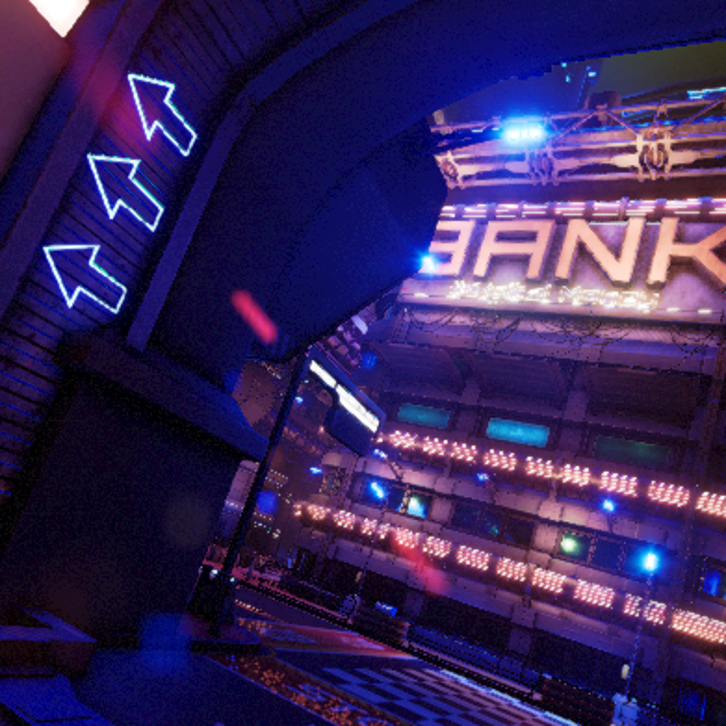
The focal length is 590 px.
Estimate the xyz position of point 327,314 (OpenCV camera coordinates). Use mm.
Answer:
(-1066, -1283, 17144)

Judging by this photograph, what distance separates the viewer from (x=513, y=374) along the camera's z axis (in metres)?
27.6

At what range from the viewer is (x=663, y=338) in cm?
2774

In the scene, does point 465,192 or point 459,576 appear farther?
point 465,192

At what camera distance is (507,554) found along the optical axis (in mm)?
26343

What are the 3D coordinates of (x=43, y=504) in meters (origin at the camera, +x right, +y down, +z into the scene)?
(-4.34, 1.93, 7.62)

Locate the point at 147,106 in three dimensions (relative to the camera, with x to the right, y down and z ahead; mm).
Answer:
(-3227, -3741, 9043)

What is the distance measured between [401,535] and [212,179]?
70.5 ft

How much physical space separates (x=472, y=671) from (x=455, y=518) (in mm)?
8286

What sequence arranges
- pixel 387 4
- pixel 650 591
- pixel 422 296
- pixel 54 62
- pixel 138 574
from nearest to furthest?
pixel 54 62 < pixel 138 574 < pixel 387 4 < pixel 650 591 < pixel 422 296

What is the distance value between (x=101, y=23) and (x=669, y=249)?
1022 inches

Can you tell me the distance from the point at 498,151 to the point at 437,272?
21.2 ft

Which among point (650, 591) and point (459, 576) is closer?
point (650, 591)

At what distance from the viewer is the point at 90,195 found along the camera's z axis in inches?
327

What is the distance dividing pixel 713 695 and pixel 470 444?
13.7 metres

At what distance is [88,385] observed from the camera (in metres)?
8.08

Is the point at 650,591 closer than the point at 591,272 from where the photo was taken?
Yes

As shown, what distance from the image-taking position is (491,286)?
104ft

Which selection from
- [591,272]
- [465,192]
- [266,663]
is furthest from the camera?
[465,192]

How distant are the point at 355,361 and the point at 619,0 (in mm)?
38402

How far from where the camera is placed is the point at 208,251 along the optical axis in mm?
10467

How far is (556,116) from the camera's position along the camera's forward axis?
102 ft

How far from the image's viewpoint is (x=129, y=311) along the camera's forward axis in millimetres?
8960
